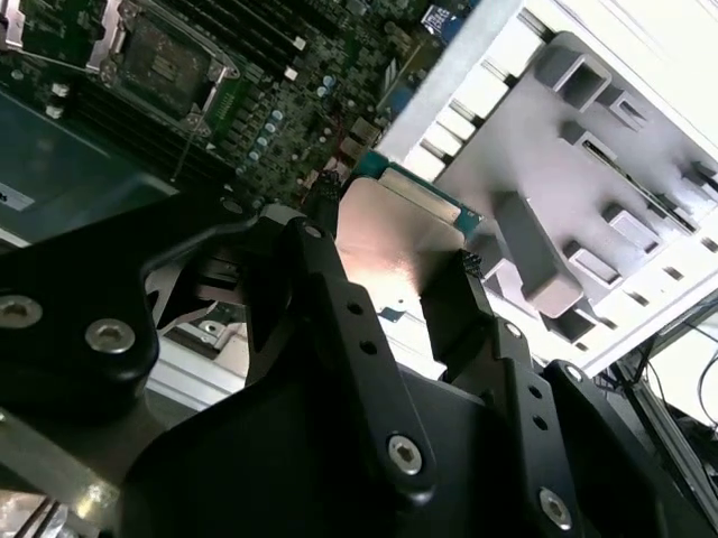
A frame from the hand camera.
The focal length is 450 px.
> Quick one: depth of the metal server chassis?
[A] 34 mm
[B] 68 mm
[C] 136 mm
[B] 68 mm
